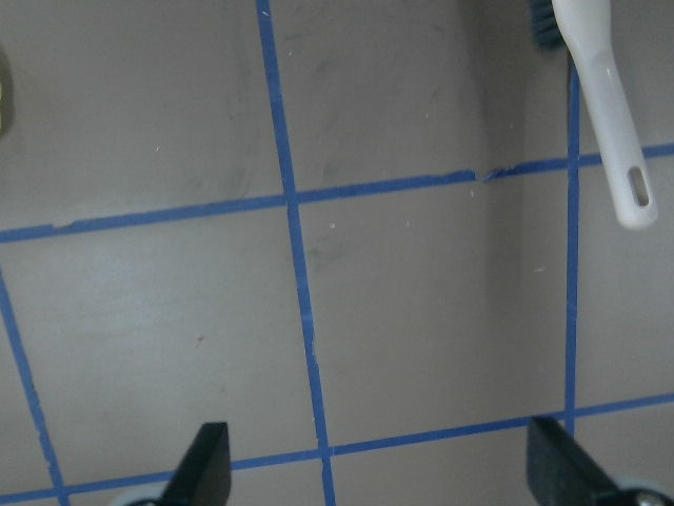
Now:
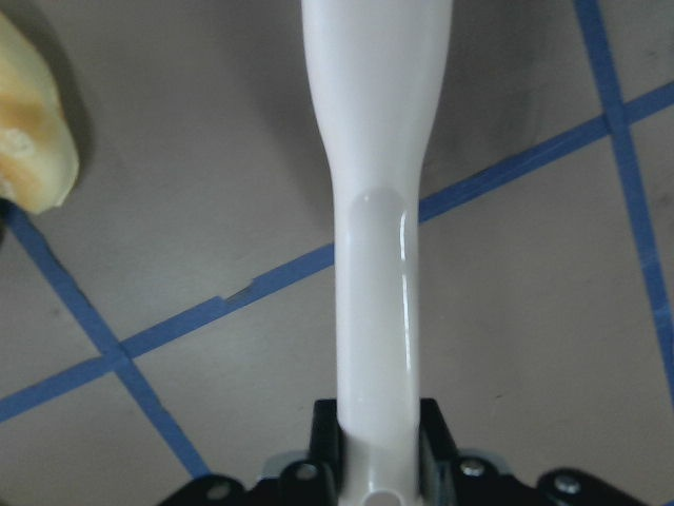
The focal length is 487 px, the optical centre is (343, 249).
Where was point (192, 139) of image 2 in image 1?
out of view
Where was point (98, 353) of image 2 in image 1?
out of view
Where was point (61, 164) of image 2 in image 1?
out of view
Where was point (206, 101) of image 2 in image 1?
out of view
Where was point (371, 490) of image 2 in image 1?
out of view
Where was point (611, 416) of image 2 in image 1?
hidden
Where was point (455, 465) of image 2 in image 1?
on the gripper
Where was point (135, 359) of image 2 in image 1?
out of view
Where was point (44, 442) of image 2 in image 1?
out of view
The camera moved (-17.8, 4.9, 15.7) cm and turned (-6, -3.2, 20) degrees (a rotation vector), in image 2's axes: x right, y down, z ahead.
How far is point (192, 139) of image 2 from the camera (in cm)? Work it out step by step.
Match in image 1: out of view, so can't triangulate
Depth ≈ 19.2 cm
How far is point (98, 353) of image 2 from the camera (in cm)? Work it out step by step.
Match in image 1: out of view, so can't triangulate
Depth ≈ 21.4 cm
